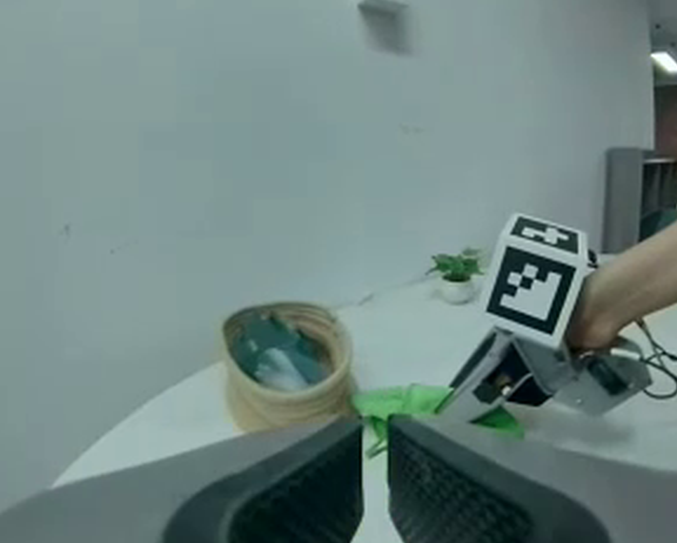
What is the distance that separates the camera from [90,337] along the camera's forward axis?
18.29 inches

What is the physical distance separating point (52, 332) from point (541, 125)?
3.916 ft

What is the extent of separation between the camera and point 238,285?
1.835ft

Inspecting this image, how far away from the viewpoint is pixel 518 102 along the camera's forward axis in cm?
79.9

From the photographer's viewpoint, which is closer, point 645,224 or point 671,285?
point 671,285

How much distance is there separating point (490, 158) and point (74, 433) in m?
0.996

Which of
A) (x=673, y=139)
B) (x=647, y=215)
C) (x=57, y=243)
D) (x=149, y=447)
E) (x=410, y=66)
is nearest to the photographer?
(x=149, y=447)

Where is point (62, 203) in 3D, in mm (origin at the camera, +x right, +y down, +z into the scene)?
(-373, -83, 410)

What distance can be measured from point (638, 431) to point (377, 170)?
55.7 centimetres

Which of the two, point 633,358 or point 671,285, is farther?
point 633,358

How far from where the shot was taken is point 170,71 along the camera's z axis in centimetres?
43.4

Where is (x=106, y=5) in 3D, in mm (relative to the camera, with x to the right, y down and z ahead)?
(-328, -355, 365)

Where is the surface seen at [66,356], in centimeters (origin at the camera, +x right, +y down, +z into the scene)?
(-39.5, 13.0, 45.1)

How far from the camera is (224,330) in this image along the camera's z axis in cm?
41.7

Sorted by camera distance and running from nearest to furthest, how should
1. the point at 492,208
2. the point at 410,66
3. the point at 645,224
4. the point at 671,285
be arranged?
the point at 671,285 → the point at 410,66 → the point at 492,208 → the point at 645,224

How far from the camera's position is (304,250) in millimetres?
603

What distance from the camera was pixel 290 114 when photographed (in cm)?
53.4

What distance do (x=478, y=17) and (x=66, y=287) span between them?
0.970 meters

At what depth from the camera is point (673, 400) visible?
0.985 feet

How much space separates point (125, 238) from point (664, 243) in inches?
23.55

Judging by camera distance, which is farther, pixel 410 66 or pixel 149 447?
pixel 410 66

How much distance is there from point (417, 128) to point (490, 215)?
12.37 inches

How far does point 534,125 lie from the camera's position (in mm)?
851
